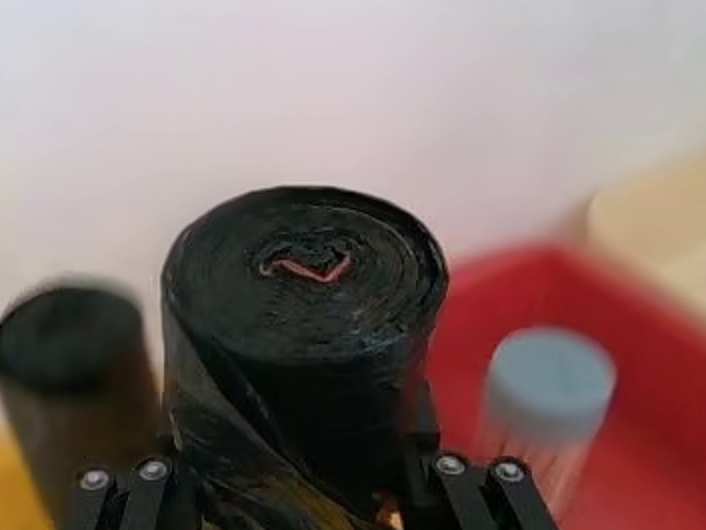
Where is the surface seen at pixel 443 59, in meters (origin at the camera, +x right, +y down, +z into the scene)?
(0.039, -0.092, 0.367)

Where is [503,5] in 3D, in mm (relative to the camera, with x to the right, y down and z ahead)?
(67, -117, 376)

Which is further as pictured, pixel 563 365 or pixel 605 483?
pixel 605 483

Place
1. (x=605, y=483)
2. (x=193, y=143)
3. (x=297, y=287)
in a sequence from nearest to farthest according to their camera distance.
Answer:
(x=297, y=287) → (x=193, y=143) → (x=605, y=483)

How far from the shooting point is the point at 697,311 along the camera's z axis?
0.408m

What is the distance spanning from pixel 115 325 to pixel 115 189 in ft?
0.273

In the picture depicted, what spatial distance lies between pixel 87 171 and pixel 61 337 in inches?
3.30

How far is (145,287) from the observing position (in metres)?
0.319

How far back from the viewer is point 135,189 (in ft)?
0.980

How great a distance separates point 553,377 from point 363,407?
22.5 centimetres

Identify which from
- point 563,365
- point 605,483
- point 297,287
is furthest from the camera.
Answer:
point 605,483

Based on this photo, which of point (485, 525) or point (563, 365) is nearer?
point (485, 525)

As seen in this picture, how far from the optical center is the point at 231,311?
13.2cm

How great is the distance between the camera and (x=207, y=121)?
1.006 ft

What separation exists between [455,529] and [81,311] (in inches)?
5.50

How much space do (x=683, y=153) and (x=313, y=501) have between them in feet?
1.501

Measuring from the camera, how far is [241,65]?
30.6cm

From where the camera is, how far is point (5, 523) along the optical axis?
30.0 centimetres

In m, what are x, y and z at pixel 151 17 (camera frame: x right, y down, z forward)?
(-0.071, -0.086, 0.276)

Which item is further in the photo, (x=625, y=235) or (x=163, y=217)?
(x=625, y=235)

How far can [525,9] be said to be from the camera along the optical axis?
38.5 centimetres

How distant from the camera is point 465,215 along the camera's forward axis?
16.63 inches

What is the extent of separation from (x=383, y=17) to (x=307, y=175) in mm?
72
